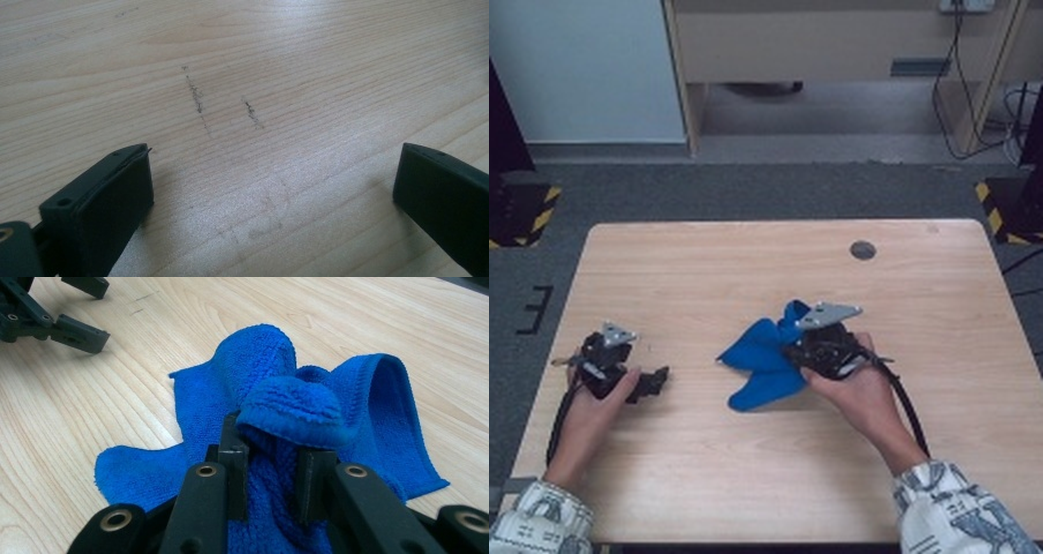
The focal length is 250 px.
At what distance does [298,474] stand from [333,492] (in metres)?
0.016

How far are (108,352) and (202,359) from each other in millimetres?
91

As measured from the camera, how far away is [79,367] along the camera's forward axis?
0.227 metres

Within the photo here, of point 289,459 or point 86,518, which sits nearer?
point 289,459

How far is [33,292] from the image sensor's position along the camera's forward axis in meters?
0.298

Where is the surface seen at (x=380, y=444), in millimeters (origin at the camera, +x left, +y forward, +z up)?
(-89, 164, -20)

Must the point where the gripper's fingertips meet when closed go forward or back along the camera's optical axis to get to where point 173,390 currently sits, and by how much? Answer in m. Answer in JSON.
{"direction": "forward", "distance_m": 0.098}

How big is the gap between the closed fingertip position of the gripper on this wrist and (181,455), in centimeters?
7.7

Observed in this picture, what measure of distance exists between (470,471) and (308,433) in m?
0.164

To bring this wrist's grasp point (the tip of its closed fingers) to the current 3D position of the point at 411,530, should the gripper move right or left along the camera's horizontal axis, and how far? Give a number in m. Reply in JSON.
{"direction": "right", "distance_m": 0.024}

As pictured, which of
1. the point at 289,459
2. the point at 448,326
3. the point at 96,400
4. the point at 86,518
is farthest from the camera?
the point at 448,326

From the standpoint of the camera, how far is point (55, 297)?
0.960 ft

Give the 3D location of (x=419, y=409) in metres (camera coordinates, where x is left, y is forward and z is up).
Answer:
(-0.138, 0.196, 0.005)

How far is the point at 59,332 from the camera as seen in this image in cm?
20.5

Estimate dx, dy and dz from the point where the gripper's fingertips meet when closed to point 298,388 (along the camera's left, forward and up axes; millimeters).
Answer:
(-9, -30, 15)

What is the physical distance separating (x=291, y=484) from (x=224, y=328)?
20.5 centimetres

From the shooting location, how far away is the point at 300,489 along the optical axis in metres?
0.082

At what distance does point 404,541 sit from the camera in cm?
4.7

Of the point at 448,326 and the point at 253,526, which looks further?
the point at 448,326

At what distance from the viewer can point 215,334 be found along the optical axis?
250 mm

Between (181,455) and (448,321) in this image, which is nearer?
(181,455)

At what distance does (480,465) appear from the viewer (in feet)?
0.556

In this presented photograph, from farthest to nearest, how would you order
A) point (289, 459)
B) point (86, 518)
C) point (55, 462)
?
point (55, 462) > point (86, 518) > point (289, 459)

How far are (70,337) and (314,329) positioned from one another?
0.730 feet

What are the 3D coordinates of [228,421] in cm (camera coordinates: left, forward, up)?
(0.6, 9.7, -0.3)

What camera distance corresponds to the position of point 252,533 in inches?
3.37

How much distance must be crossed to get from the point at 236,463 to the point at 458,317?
1.024 feet
